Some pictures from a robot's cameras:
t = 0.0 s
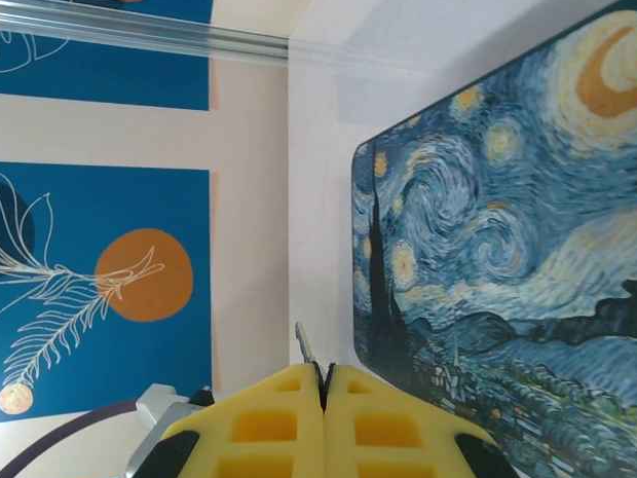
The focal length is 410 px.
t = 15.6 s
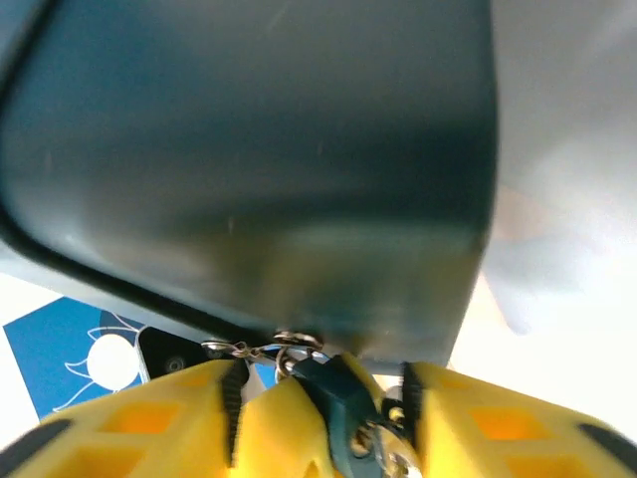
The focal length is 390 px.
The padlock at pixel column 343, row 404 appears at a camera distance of 8.9 centimeters.
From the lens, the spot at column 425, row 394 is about 8.1 centimeters away.
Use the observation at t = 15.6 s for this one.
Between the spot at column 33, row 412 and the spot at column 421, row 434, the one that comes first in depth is the spot at column 421, row 434.
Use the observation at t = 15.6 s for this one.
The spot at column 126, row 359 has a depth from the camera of 73.2 centimeters.
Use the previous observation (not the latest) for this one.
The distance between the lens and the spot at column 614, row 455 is 9.6 centimeters.
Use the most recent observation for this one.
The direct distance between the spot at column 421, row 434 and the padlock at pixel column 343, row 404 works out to 1.8 centimeters.
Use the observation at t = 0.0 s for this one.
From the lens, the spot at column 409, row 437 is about 6.8 centimeters away.
